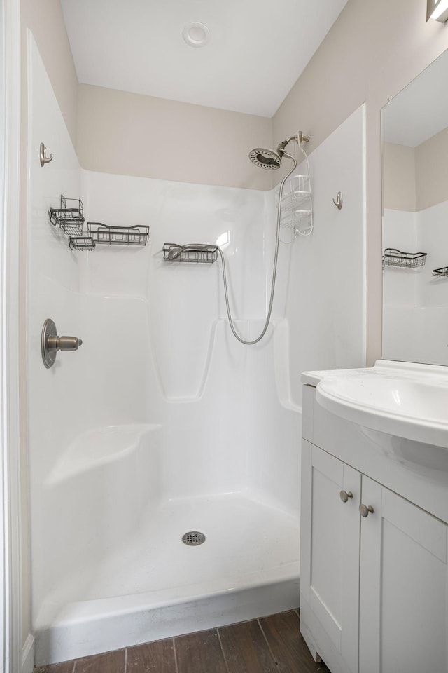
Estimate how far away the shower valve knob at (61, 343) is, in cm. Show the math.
Edges: (49, 318), (49, 369)
Real size ≈ 18.2 cm
Size in pixels = 369 − 318 = 51 px
Focal length ≈ 340 px
Distance from the camera = focal length × real size / size in pixels = 340 × 18.2 / 51 = 121.3 cm
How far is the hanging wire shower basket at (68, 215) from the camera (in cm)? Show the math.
Edges: (66, 197), (67, 235)
Real size ≈ 16.8 cm
Size in pixels = √((67 − 66)² + (235 − 197)²) = 38 px
Distance from the camera = focal length × real size / size in pixels = 340 × 16.8 / 38 = 150.3 cm
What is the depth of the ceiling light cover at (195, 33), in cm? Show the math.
Edges: (182, 35), (208, 35)
Real size ≈ 12.6 cm
Size in pixels = 208 − 182 = 26 px
Distance from the camera = focal length × real size / size in pixels = 340 × 12.6 / 26 = 164.8 cm
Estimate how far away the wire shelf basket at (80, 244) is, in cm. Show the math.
Edges: (68, 243), (95, 243)
Real size ≈ 14.3 cm
Size in pixels = 95 − 68 = 27 px
Distance from the camera = focal length × real size / size in pixels = 340 × 14.3 / 27 = 180.1 cm
